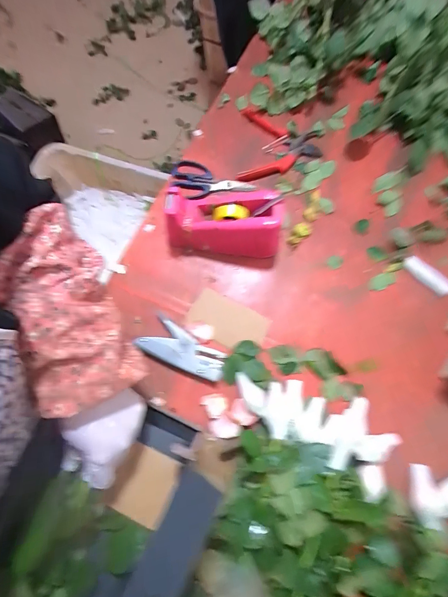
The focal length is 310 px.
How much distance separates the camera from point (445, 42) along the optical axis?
0.543 m

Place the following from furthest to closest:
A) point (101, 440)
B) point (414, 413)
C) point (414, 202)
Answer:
point (414, 202)
point (414, 413)
point (101, 440)

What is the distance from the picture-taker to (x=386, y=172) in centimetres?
59.3

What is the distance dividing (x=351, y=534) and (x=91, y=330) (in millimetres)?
444

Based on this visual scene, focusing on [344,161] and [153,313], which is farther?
[344,161]

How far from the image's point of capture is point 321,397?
49.2 cm

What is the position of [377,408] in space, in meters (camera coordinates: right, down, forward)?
(0.251, 0.181, 0.497)

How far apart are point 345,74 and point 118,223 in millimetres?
976

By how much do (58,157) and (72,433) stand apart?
1.176 meters

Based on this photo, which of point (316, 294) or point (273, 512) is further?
point (316, 294)

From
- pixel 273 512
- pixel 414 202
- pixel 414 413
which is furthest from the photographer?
pixel 414 202

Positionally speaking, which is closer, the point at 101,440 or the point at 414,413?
the point at 101,440

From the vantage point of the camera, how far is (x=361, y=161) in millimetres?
602

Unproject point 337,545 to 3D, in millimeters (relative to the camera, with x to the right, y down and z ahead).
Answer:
(155, 339, 414)

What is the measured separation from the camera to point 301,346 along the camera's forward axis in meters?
0.521

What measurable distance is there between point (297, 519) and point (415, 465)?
0.679ft

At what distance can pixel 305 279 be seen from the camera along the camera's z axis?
554 millimetres

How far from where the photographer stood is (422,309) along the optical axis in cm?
53.1

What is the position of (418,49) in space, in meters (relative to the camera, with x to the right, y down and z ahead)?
(0.344, -0.441, 0.545)

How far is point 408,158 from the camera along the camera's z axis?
1.969ft

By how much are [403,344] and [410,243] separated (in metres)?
0.179

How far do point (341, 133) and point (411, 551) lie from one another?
0.724 metres

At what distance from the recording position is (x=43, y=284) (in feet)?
0.997
